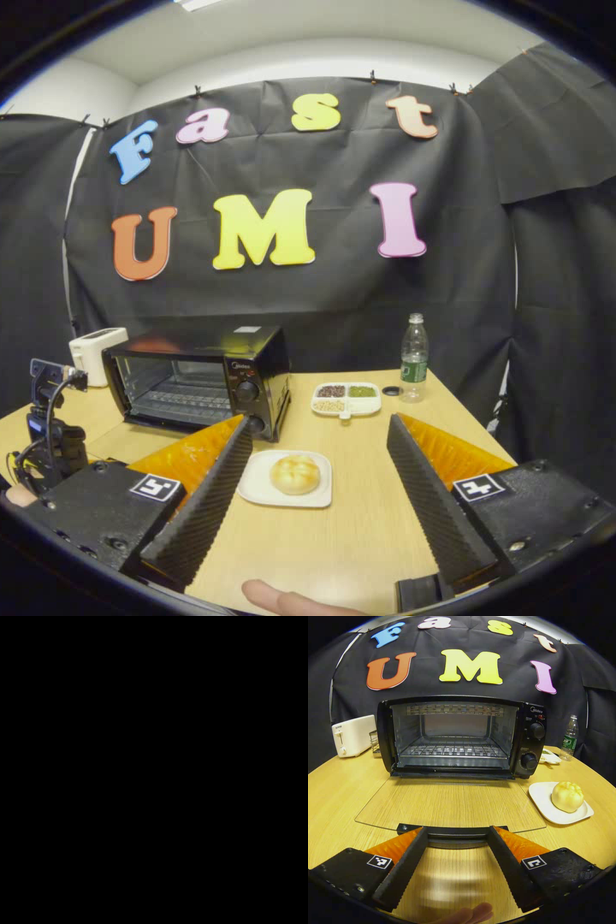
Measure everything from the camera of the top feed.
> Need depth of the bun at (x=294, y=474) from the camera. Report lengths in centimetres.
30.2 cm
> Give an estimate of the distance between the spot at pixel (x=491, y=422) and the spot at pixel (x=434, y=156). Report lengths in centimetres.
124.7 cm
> what is distance of the spot at pixel (x=110, y=434) to the camera
Report lengths in centimetres.
40.2 cm
> What's the distance to the spot at pixel (x=177, y=235) from the camera position? Report lengths in centimetres.
88.8 cm
> Give the depth of the spot at pixel (x=211, y=487) relative to the camera. Report lengths in centimetres.
7.7 cm
> Which one is less deep in the scene, the spot at pixel (x=434, y=156) or the spot at pixel (x=274, y=511)?
the spot at pixel (x=274, y=511)
> Tell me how much more distant the spot at pixel (x=491, y=422) is than the spot at pixel (x=272, y=496). Report lengths in centimetres.
57.8 cm
> Between the spot at pixel (x=211, y=487) and the bun at (x=294, y=474), what's the distance? Report lengths in centimetres.
28.6 cm
